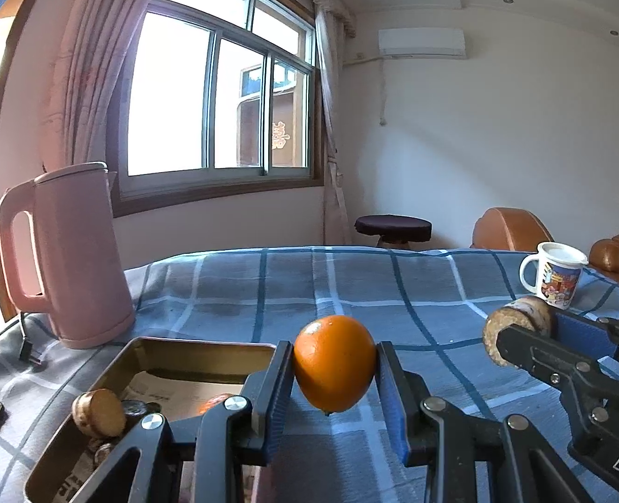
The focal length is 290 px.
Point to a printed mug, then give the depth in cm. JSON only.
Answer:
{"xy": [553, 274], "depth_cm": 33.0}

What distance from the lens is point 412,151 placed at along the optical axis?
235.8 centimetres

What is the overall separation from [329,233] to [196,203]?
4.848 ft

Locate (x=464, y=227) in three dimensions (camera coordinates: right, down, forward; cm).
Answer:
(137.9, -23.7, 229.1)

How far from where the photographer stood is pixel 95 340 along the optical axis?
0.916 feet

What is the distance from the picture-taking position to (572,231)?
175.7 cm

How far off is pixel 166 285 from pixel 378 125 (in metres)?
2.524

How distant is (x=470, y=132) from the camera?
205.5 cm

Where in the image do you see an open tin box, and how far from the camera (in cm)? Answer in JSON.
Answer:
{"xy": [143, 354], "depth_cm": 23.3}

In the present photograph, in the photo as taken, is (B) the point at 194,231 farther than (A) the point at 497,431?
Yes

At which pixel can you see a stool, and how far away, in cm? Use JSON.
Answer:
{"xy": [391, 227], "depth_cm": 207.4}

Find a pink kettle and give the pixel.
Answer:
[68,257]

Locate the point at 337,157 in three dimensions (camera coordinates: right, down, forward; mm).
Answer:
(239, -858, 2483)

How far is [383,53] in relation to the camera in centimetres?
212.2

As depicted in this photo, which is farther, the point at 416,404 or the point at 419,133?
the point at 419,133

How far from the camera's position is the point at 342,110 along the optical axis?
2546 mm

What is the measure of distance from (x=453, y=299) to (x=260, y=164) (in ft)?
5.710

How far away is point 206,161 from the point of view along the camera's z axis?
1436 millimetres

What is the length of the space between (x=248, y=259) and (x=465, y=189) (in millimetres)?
2360

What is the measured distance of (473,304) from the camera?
14.90 inches

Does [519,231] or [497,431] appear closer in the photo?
[497,431]
